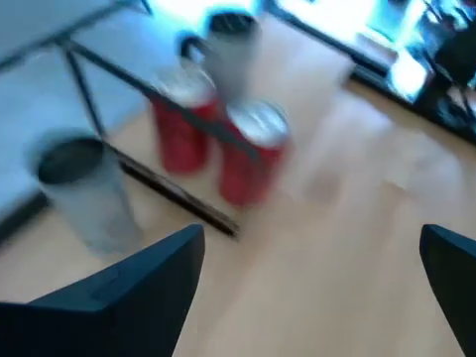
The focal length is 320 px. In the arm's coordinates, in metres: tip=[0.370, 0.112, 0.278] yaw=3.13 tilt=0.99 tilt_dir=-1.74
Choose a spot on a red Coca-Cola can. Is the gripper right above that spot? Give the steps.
Red Coca-Cola can: pixel (258, 123)
Where the gripper would land: (227, 353)
Offset right in the image ≈ -0.005 m (measured in the arm's xy plane; from this camera angle, the point appears right of the landing spot)
Offset up in the image ≈ 0.164 m
Image right, in the arm's axes = (cos(yaw), sin(yaw)) = (cos(3.13), sin(3.13)) = (-1.000, 0.012)
Image up, in the arm's axes = (-sin(yaw), cos(yaw)) = (-0.012, -1.000)
Move = offset right * image right + offset up * image up = -0.005 * (-1.000, 0.012) + 0.164 * (-0.012, -1.000) = (0.003, -0.164) m
Goal = tip + move = (0.370, 0.112) + (0.003, -0.164) = (0.373, -0.052) m
Distance to move = sqrt(0.003^2 + (-0.164)^2) = 0.164 m
Lined up (within 0.02 m)? 0.164 >= 0.02, so no
